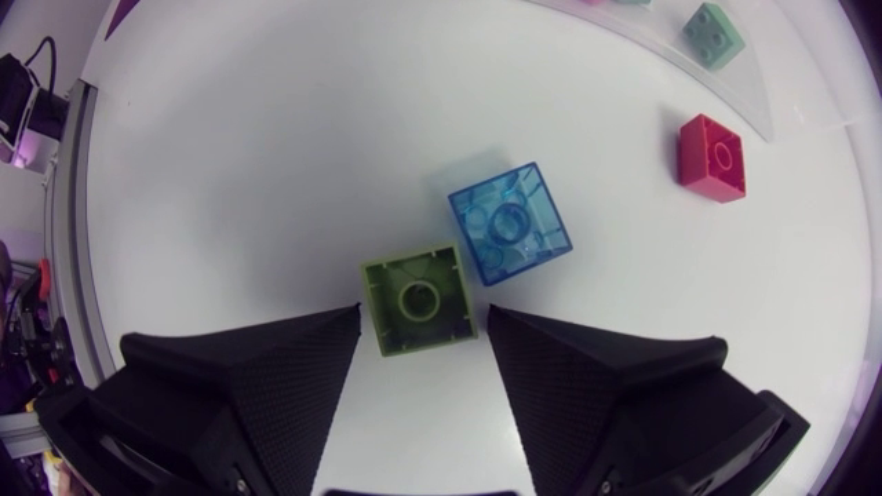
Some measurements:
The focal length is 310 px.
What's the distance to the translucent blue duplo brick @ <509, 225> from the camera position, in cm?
9.8 centimeters

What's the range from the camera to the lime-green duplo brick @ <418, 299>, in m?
0.101 meters

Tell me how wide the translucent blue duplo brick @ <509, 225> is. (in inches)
1.2 inches

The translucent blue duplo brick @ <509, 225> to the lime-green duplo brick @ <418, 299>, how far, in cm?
3.8 centimeters

